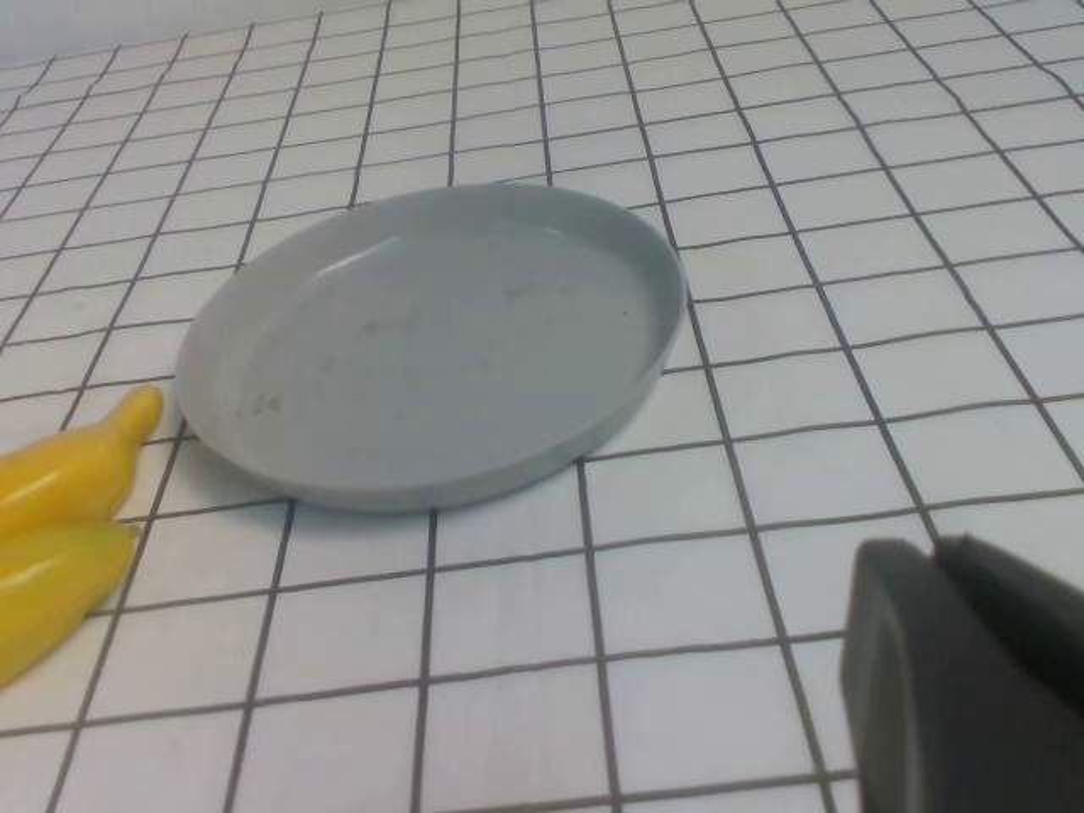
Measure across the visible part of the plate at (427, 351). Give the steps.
Physical size ≈ 18.6 cm
Edges: (182, 405), (684, 293)
Apparent size = sqrt((684 - 182)^2 + (405 - 293)^2) = 514 px
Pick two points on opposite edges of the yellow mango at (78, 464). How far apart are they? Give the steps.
Physical size ≈ 3.2 cm
Edges: (63, 433), (106, 519)
Apparent size = sqrt((106 - 63)^2 + (519 - 433)^2) = 96 px
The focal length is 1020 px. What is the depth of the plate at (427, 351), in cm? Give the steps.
Distance = focal length * physical size / apparent size = 1020 * 18.6 / 514 = 36.9 cm
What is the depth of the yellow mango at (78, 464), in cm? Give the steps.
Distance = focal length * physical size / apparent size = 1020 * 3.2 / 96 = 34.0 cm
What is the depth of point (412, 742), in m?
0.27
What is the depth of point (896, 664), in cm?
8.4
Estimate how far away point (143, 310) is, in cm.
45.3
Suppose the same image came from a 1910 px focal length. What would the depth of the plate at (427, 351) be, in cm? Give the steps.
Distance = focal length * physical size / apparent size = 1910 * 18.6 / 514 = 69.1 cm
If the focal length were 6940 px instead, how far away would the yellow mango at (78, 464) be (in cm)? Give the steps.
Distance = focal length * physical size / apparent size = 6940 * 3.2 / 96 = 231.3 cm
